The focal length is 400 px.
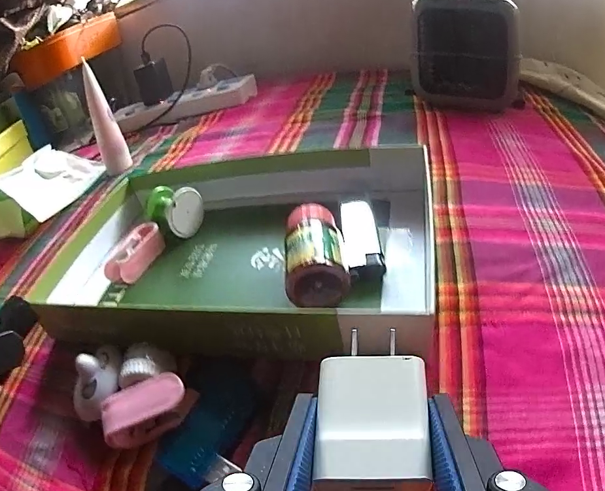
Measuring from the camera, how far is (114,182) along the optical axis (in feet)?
1.334

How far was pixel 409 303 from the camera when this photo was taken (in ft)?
0.635

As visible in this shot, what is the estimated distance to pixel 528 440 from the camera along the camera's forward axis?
0.411 ft

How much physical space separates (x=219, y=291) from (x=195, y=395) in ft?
0.247

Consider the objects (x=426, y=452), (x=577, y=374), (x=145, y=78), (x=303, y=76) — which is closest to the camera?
(x=426, y=452)

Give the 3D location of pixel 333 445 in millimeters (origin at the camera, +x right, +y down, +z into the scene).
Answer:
(7, 54, 99)

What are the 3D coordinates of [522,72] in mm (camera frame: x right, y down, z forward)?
(280, -245, 449)

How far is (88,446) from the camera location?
0.165 meters

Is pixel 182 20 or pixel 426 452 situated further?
pixel 182 20

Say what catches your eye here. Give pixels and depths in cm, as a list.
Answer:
- white charger (371, 422): 10.2 cm

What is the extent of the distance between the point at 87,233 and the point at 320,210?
0.587 feet

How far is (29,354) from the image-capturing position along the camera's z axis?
9.02 inches

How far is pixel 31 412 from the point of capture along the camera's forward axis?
189 millimetres

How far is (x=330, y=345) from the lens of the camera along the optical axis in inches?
6.59

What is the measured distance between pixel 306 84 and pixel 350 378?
0.518 metres

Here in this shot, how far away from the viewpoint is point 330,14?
0.559m

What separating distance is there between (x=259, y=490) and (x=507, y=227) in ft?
0.711

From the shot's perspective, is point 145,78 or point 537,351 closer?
point 537,351
